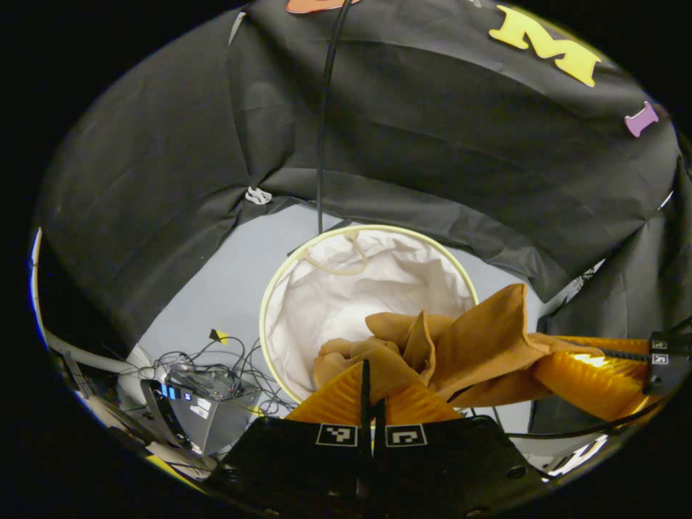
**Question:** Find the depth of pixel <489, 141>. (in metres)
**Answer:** roughly 0.461 metres

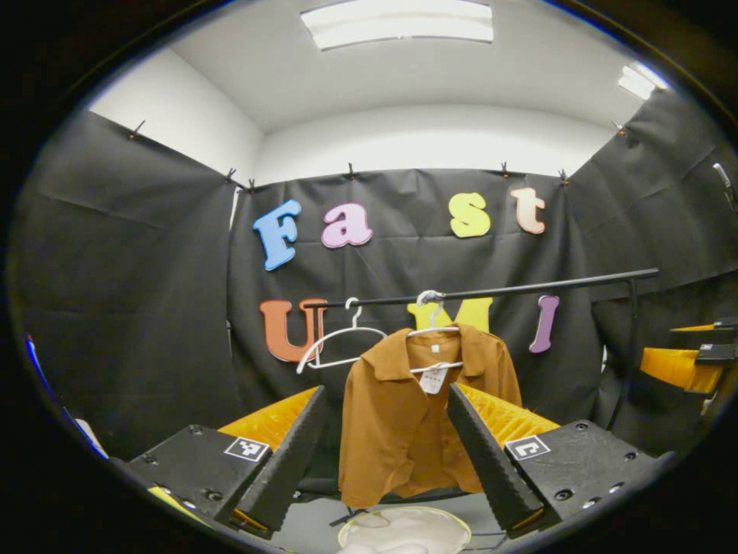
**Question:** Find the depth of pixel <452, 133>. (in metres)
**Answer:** roughly 1.408 metres

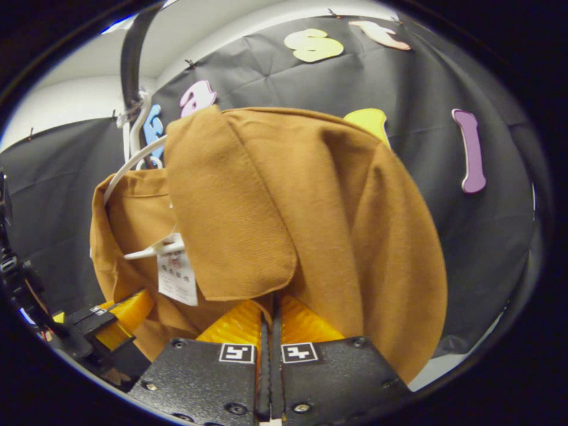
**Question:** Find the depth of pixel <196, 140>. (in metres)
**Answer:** roughly 0.089 metres

